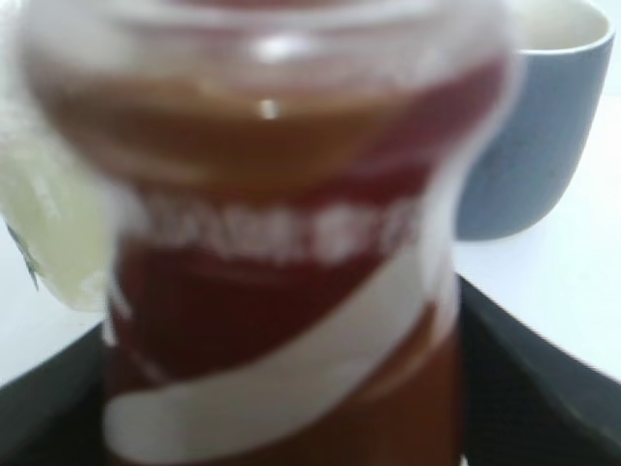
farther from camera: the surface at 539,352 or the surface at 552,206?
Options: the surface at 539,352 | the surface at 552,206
the surface at 552,206
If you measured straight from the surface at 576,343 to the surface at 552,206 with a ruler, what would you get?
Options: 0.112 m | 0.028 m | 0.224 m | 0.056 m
0.056 m
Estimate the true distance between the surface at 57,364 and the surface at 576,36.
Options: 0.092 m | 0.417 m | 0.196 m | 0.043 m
0.196 m
